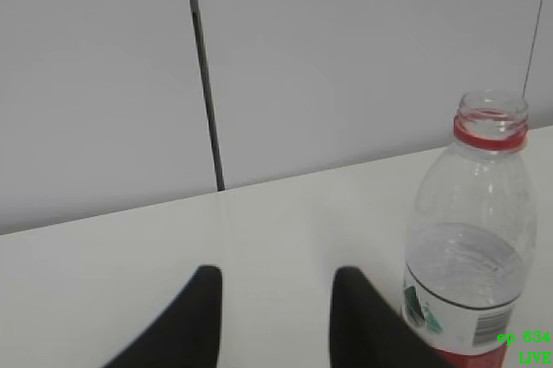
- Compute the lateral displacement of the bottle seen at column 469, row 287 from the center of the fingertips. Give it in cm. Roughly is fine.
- 9 centimetres right
